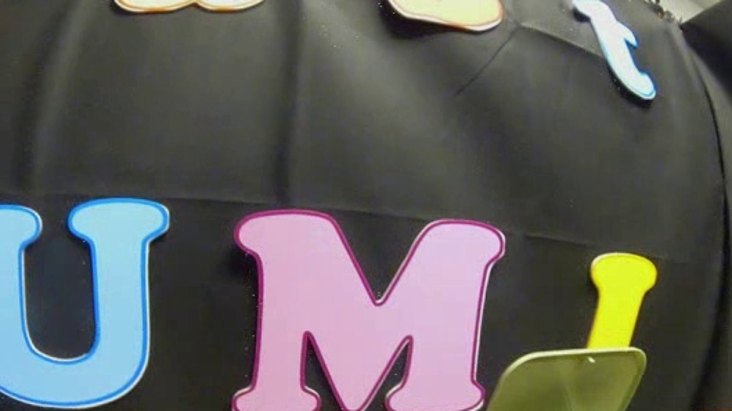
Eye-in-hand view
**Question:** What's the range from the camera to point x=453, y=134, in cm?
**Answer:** It's roughly 60.9 cm from the lens.

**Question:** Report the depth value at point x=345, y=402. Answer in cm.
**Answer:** Depth: 49.4 cm.

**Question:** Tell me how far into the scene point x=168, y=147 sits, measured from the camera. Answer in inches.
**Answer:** Approximately 19.7 in.

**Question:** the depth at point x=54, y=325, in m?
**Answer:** That's 0.413 m.

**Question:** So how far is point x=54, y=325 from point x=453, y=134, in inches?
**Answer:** Roughly 23.2 in in a straight line.

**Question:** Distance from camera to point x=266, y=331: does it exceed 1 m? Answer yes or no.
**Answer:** No

